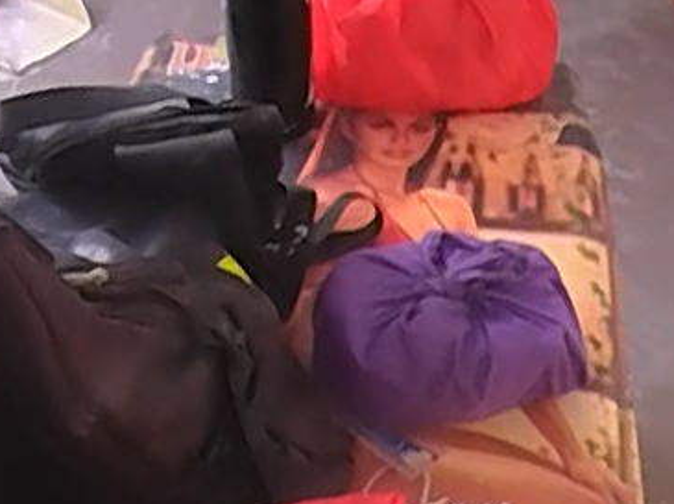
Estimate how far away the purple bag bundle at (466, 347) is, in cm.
91.9
